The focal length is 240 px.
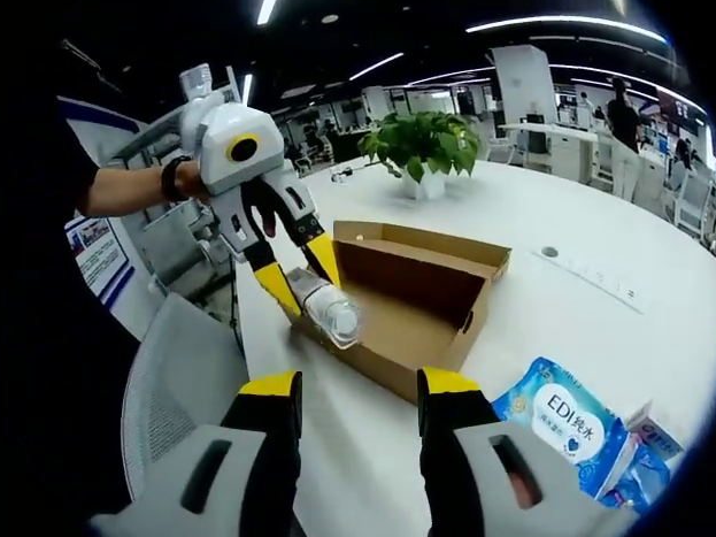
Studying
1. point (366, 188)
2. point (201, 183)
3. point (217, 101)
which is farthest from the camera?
point (366, 188)

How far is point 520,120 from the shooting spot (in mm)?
3435

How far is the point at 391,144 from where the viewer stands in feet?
2.010

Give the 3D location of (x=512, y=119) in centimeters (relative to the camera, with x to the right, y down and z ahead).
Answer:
(324.8, -314.4, 361.1)

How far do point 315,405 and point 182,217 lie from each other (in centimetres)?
217.5

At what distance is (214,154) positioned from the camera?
0.138m

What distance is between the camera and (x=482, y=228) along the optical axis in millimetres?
517

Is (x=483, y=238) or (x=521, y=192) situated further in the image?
(x=521, y=192)

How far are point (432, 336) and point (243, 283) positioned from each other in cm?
50.5

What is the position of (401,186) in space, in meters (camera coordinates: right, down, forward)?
(0.171, -0.319, 0.900)

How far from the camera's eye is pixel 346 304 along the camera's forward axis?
0.149m

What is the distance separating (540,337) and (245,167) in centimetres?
40.0

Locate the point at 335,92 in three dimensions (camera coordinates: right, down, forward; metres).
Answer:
(-0.586, -4.461, 4.954)

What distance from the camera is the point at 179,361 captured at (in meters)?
0.263

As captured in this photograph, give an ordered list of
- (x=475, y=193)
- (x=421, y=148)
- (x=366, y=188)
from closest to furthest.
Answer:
(x=421, y=148) → (x=475, y=193) → (x=366, y=188)

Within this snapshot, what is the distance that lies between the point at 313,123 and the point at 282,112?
0.864 meters

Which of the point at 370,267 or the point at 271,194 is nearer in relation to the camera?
the point at 271,194

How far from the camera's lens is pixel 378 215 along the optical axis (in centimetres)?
72.1

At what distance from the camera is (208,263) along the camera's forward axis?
1.688 metres

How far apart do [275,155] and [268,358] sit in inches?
12.61

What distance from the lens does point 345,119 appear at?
531.6cm

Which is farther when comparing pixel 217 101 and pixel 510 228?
pixel 510 228

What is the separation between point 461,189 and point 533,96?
16.073 ft
